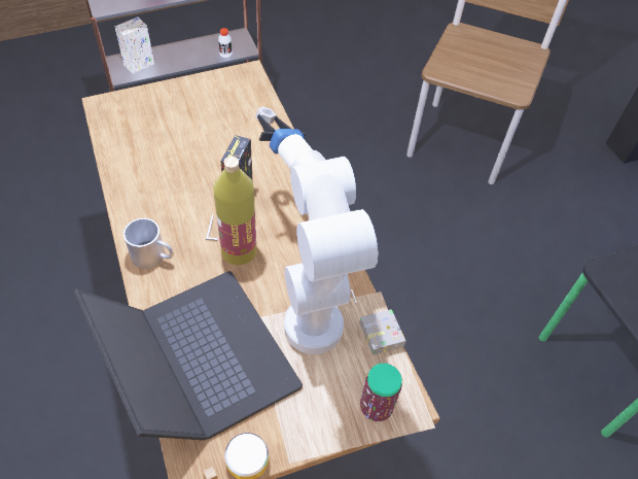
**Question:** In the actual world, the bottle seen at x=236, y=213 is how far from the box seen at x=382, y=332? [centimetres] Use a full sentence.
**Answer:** Taking depth into account, the bottle seen at x=236, y=213 and the box seen at x=382, y=332 are 41 cm apart.

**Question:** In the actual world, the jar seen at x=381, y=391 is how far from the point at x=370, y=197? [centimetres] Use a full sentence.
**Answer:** Taking depth into account, the jar seen at x=381, y=391 and the point at x=370, y=197 are 167 cm apart.

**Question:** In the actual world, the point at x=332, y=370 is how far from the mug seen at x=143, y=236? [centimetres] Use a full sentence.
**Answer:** Taking depth into account, the point at x=332, y=370 and the mug seen at x=143, y=236 are 56 cm apart.

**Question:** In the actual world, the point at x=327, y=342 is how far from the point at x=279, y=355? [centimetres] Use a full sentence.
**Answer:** Taking depth into account, the point at x=327, y=342 and the point at x=279, y=355 are 11 cm apart.

